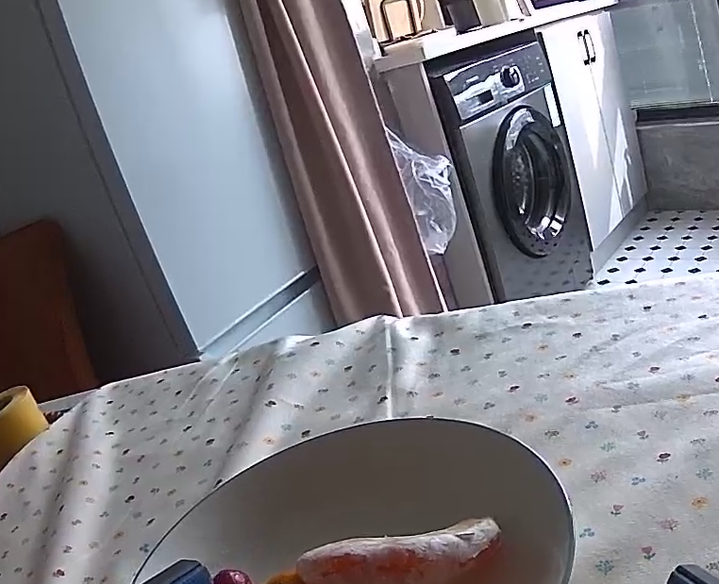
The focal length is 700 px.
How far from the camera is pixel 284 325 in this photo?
1.28 meters

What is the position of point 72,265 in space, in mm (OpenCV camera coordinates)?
(-528, -62, 1222)

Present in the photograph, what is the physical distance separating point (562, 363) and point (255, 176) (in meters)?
0.91

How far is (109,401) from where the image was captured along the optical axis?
2.105ft

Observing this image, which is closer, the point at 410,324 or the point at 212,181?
the point at 410,324

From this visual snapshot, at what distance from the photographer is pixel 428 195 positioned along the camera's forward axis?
1.55 m

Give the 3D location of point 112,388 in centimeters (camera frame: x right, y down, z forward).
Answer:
(-24.8, 8.9, 67.0)

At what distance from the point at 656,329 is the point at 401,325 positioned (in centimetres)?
20.5

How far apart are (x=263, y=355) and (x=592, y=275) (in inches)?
70.04

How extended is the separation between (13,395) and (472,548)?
1.743ft

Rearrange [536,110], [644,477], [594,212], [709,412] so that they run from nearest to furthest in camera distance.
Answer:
1. [644,477]
2. [709,412]
3. [536,110]
4. [594,212]

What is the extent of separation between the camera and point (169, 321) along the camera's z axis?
3.691 ft

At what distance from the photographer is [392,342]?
53.2 centimetres

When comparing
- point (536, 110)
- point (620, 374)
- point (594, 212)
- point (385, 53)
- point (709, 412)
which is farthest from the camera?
point (594, 212)

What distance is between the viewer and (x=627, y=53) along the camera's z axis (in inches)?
102.90

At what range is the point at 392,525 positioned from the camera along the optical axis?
0.33 metres

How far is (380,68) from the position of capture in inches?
63.47

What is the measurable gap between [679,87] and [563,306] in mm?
2472

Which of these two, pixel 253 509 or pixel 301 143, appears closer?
pixel 253 509

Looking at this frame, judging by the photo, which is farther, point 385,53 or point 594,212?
point 594,212

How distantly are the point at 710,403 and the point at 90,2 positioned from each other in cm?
103.3

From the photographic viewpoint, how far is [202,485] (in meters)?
0.44

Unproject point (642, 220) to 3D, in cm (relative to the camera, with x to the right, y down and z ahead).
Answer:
(108.6, -30.3, 258.0)
